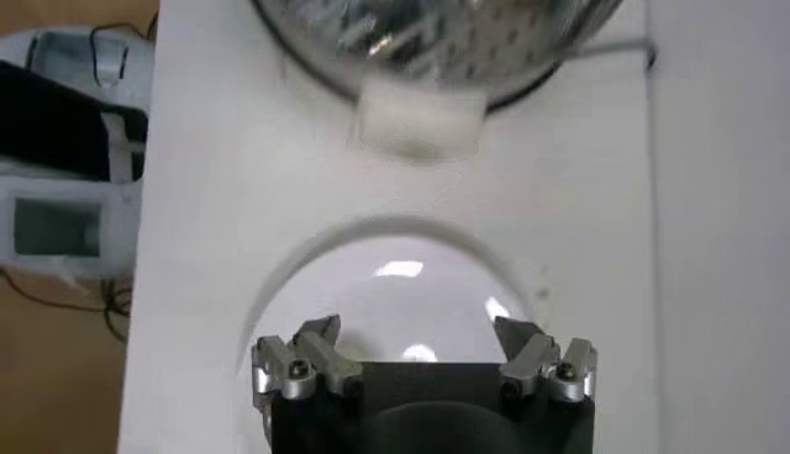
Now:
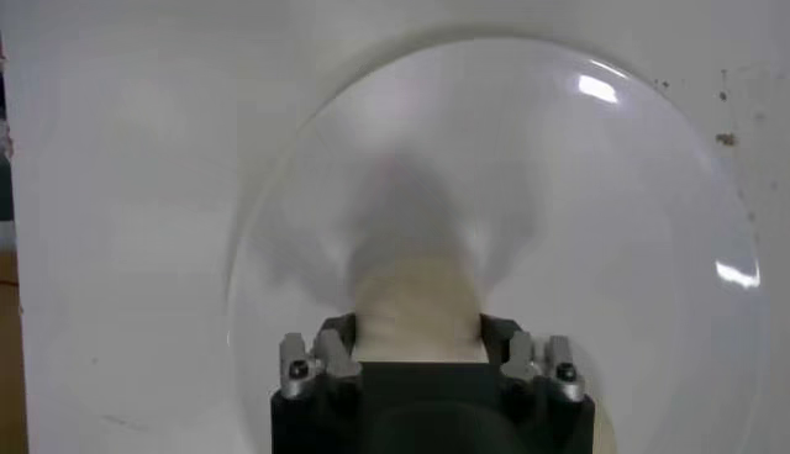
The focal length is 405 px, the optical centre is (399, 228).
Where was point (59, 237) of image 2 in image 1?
[161, 293]
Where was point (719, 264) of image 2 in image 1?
hidden
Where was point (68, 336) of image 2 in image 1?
[158, 350]
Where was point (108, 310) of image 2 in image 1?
[182, 337]
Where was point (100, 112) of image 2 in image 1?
[192, 224]
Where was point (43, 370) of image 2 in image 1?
[142, 369]
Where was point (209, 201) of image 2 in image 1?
[248, 279]
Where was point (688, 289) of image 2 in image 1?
hidden
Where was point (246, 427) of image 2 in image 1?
[254, 414]
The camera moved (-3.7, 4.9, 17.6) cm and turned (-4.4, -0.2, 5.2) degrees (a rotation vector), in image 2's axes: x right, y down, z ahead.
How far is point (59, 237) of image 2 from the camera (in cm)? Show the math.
Same point in image 1: (161, 293)
Lens distortion: small
Without the rotation = (161, 293) rotated by (4.4, 0.2, -5.2) degrees = (171, 282)
Shift in x = 171 - 59 = 112 px
Pixels from centre = 171 - 399 = -228 px
Depth = (focal length * move right - pixels from centre * move ahead) / shift = (405 * (-3.7) - (-228) * 17.6) / 112 = (-1498.5 - (-4012.8)) / 112 = 2514.3 / 112 = 22.4 cm
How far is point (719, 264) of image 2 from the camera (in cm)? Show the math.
Same point in image 1: hidden, so can't triangulate
Estimated depth ~ 26.3 cm
